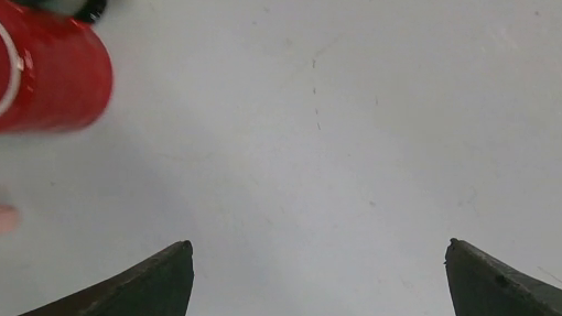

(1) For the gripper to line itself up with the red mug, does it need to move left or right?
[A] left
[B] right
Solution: [A]
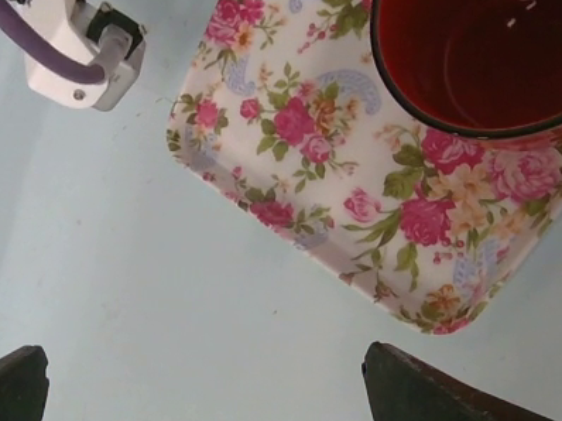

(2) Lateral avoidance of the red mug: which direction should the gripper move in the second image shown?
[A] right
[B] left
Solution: [B]
